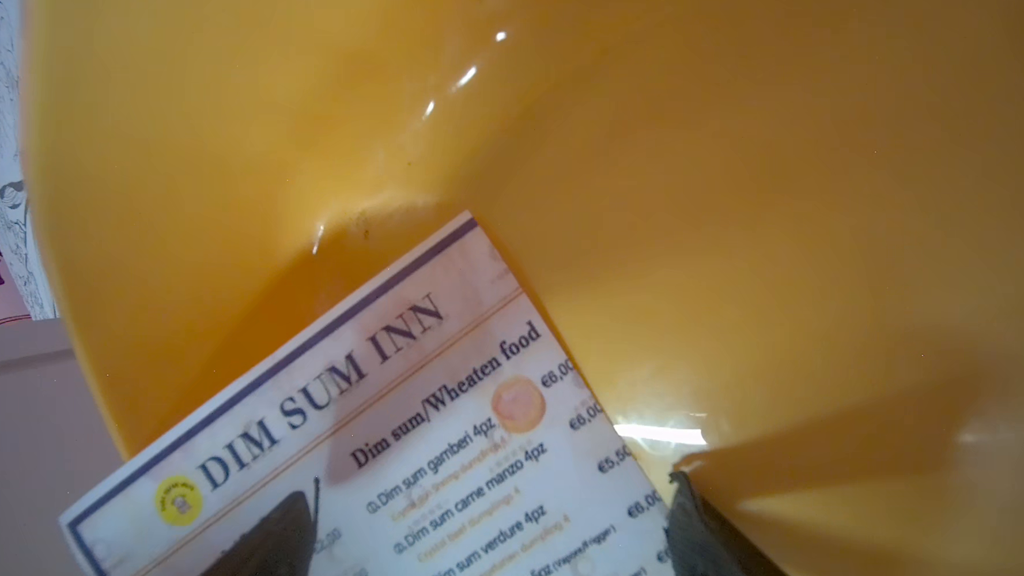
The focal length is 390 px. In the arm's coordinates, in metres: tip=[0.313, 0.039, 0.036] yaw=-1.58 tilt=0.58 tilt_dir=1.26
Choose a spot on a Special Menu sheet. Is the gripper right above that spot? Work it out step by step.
Special Menu sheet: pixel (492, 519)
Spot straight below the gripper: (494, 509)
Error right in the picture ~ 0.000 m
Error up in the picture ~ -0.003 m
Picture right, in the arm's axes = (cos(yaw), sin(yaw)) = (cos(-1.58), sin(-1.58)) = (-0.009, -1.000)
Picture up, in the arm's axes = (-sin(yaw), cos(yaw)) = (1.000, -0.009)
Move = error right * picture right + error up * picture up = 0.000 * (-0.009, -1.000) + (-0.003) * (1.000, -0.009) = (-0.003, 0.000) m
New position = tip + move = (0.313, 0.039) + (-0.003, 0.000) = (0.310, 0.039) m
Distance to move = sqrt((-0.003)**2 + 0.000**2) = 0.003 m
Lined up (within 0.02 m)? 0.003 < 0.02, so yes
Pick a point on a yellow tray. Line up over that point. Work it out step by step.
Yellow tray: pixel (742, 149)
Spot straight below the gripper: (494, 509)
Error right in the picture ~ 0.039 m
Error up in the picture ~ 0.079 m
Picture right, in the arm's axes = (cos(yaw), sin(yaw)) = (cos(-1.58), sin(-1.58)) = (-0.009, -1.000)
Picture up, in the arm's axes = (-sin(yaw), cos(yaw)) = (1.000, -0.009)
Move = error right * picture right + error up * picture up = 0.039 * (-0.009, -1.000) + 0.079 * (1.000, -0.009) = (0.079, -0.040) m
New position = tip + move = (0.313, 0.039) + (0.079, -0.040) = (0.392, -0.001) m
Distance to move = sqrt(0.079**2 + (-0.040)**2) = 0.089 m
Lined up already (within 0.02 m)? 0.089 >= 0.02, so no
